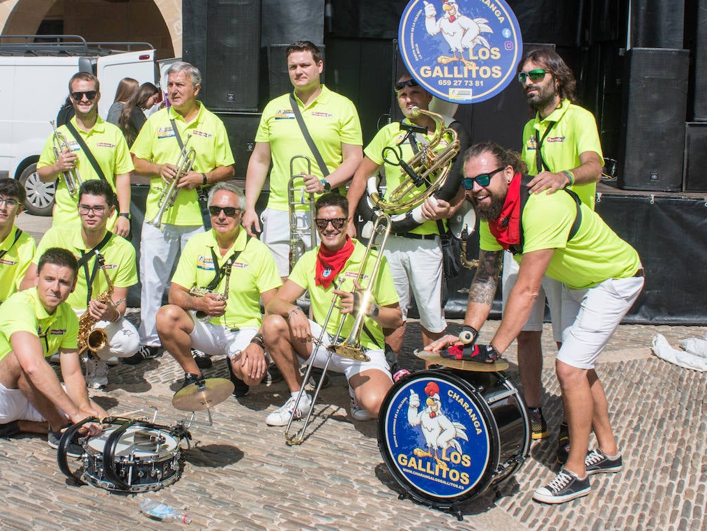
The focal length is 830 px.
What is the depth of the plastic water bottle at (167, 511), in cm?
324.8
